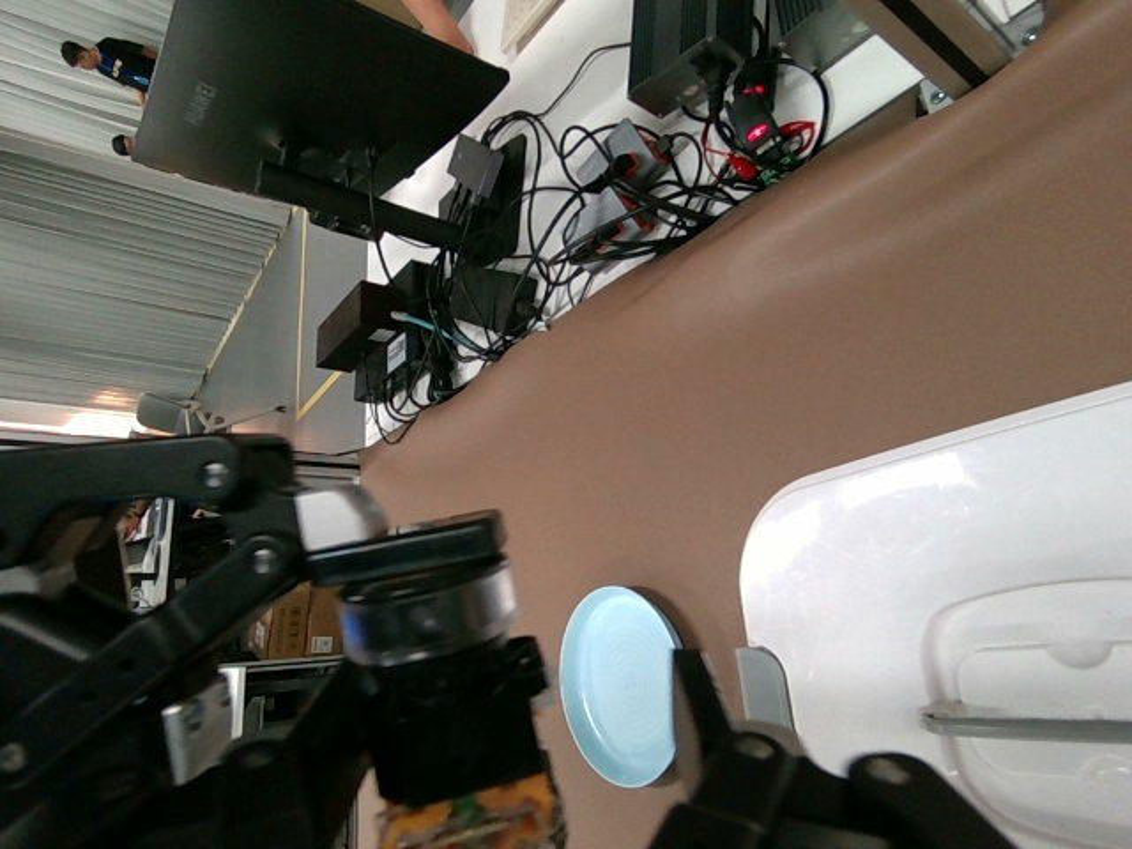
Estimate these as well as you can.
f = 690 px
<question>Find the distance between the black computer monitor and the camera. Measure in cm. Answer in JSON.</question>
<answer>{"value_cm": 79.1}</answer>
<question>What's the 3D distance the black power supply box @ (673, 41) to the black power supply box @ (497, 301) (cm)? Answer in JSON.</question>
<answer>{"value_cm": 39.9}</answer>
